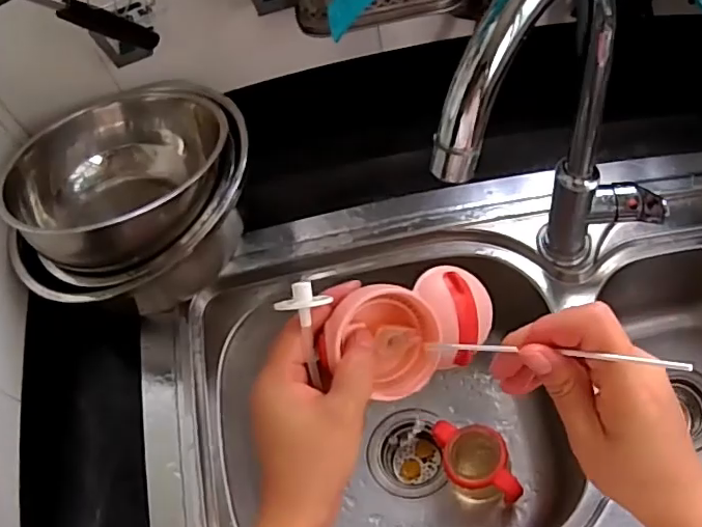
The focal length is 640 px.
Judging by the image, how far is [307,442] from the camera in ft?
1.06

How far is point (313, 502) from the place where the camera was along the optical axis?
0.32 metres

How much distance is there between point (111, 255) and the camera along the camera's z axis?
1.928 ft

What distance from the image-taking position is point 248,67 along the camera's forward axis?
685mm

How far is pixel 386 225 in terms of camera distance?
0.68m

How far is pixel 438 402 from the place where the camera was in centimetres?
76.2

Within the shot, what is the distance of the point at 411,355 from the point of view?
38.1 centimetres

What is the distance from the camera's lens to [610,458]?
0.27 metres
